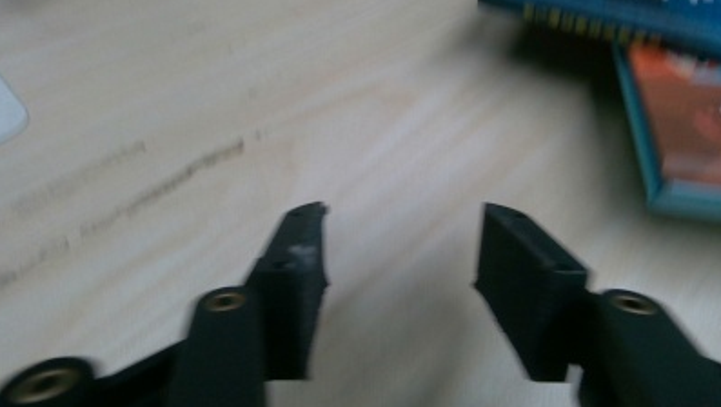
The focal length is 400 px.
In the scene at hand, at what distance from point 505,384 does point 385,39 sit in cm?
15.5

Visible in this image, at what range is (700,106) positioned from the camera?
0.390 ft

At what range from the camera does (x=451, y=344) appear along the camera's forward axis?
10.9 centimetres

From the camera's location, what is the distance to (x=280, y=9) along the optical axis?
20.2 cm

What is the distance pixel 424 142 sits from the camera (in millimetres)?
150

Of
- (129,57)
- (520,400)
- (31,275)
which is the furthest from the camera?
(129,57)

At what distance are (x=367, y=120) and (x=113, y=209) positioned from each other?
0.096m

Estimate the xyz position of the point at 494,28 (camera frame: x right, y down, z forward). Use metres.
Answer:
(0.066, -0.086, 0.193)

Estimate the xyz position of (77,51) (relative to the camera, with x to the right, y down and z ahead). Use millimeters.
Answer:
(-130, -70, 183)

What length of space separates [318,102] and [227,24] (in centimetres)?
7.4

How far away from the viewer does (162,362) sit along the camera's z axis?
0.201ft

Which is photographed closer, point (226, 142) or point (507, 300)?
point (507, 300)

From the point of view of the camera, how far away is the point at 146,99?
165 mm

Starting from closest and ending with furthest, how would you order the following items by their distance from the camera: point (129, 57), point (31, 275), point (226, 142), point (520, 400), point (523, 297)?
point (523, 297)
point (520, 400)
point (31, 275)
point (226, 142)
point (129, 57)

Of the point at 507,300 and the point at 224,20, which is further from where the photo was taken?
the point at 224,20

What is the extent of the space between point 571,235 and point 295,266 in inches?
3.88

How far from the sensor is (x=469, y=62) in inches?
6.99

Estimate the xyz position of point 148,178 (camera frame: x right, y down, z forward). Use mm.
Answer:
(-76, -9, 142)

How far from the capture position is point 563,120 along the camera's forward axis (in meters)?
0.157

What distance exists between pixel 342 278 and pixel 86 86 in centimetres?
14.2

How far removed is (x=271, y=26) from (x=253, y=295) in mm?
165

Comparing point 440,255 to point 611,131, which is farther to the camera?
point 611,131

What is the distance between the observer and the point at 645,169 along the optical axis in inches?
4.63
